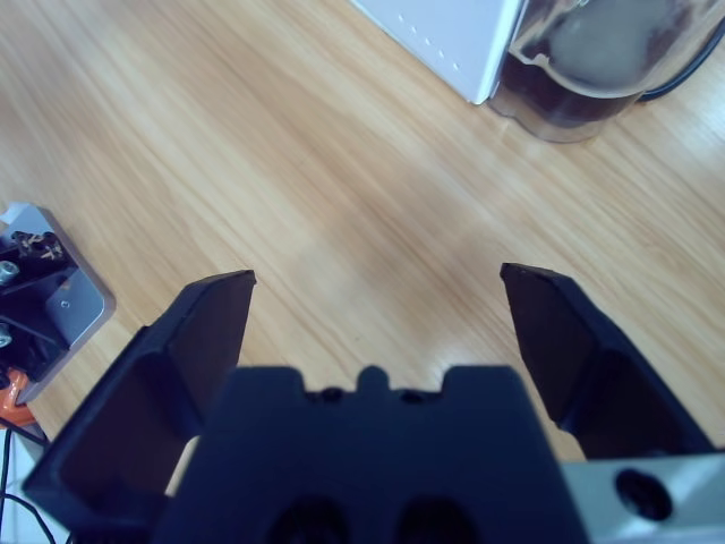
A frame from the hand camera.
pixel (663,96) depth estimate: 8.1in.
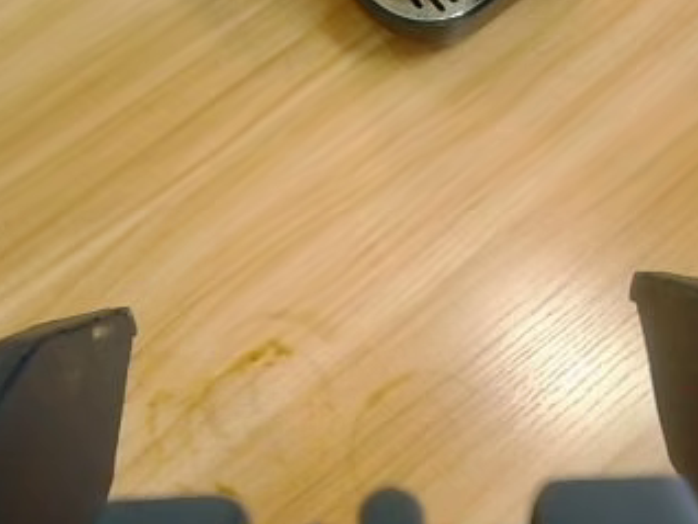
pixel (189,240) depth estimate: 9.9in.
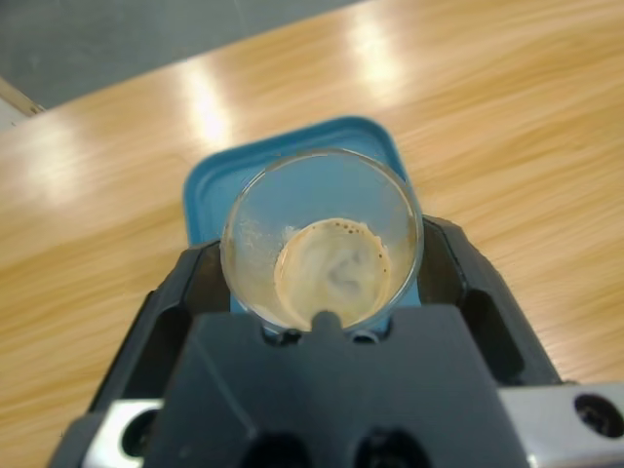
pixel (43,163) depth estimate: 10.7in.
